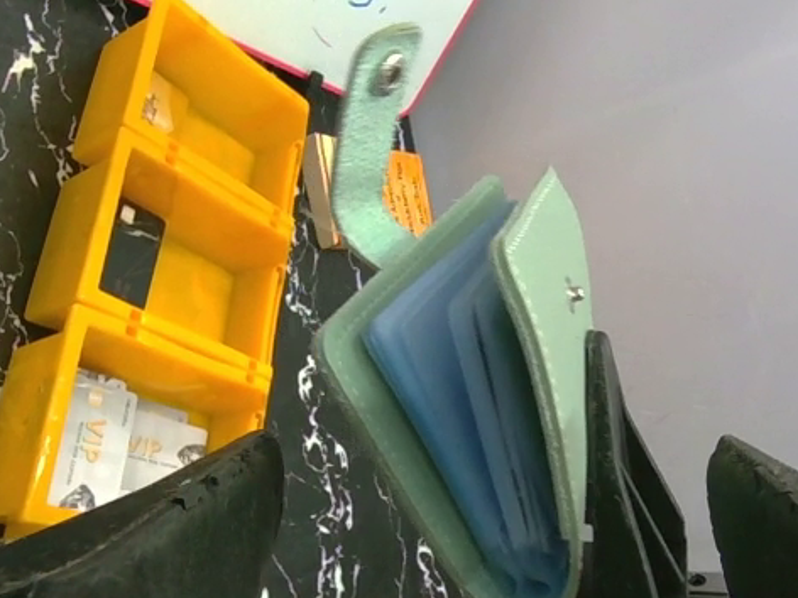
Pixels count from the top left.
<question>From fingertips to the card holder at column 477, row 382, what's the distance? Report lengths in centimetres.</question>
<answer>2.4cm.</answer>
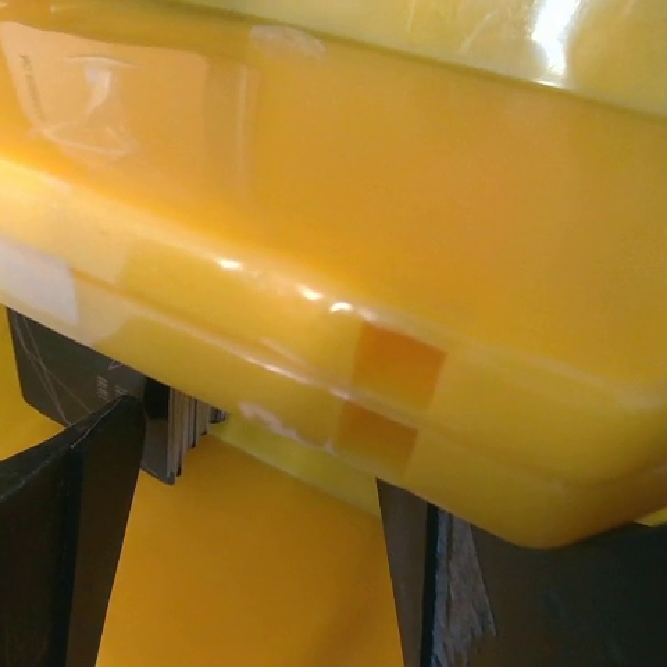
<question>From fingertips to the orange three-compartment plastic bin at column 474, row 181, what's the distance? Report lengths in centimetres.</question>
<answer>9.0cm.</answer>
